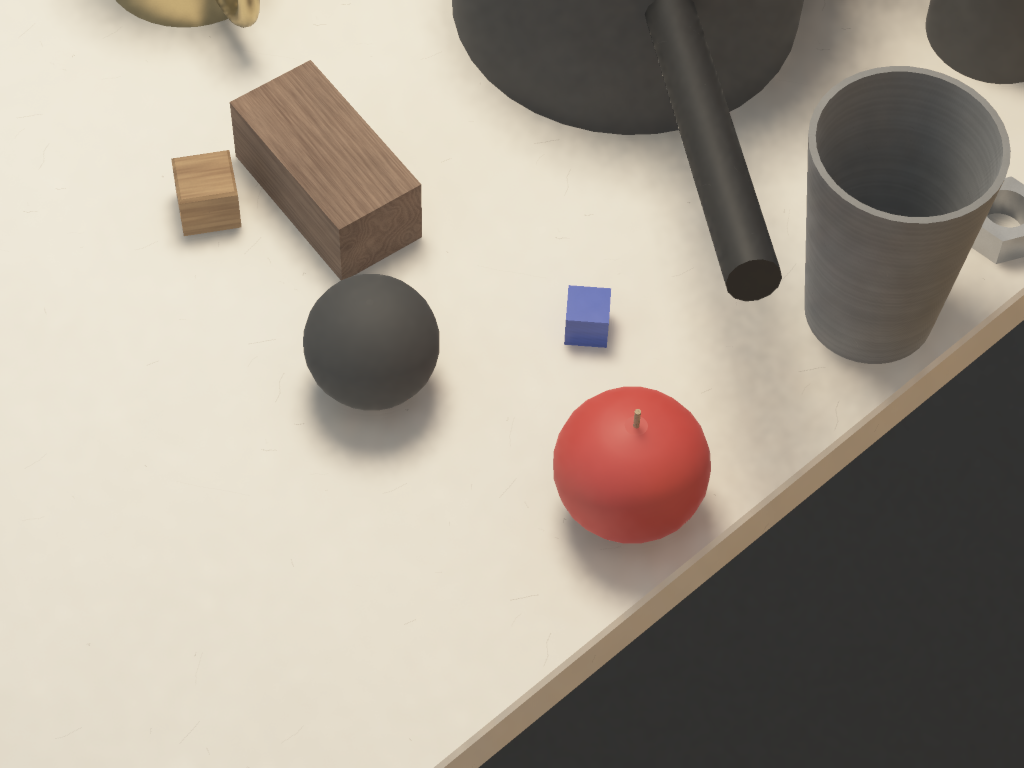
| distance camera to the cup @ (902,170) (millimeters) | 1055 |
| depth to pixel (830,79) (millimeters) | 1161 |
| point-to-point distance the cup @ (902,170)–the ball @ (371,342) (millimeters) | 237 |
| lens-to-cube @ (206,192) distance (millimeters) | 1084 |
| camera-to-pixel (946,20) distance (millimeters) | 1150 |
